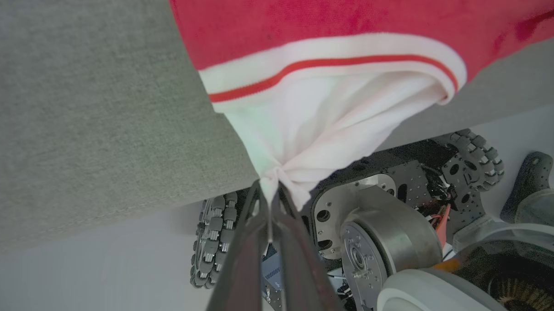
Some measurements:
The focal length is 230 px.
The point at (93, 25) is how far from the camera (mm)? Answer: Maybe 81 millimetres.
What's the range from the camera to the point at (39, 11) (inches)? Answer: Around 2.9 inches.
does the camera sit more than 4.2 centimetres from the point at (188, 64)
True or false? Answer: true
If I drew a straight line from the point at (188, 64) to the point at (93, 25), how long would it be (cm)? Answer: approx 3.7 centimetres
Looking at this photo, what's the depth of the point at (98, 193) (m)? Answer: Roughly 0.121 metres.
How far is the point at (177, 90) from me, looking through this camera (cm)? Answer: Approximately 10.2 centimetres.
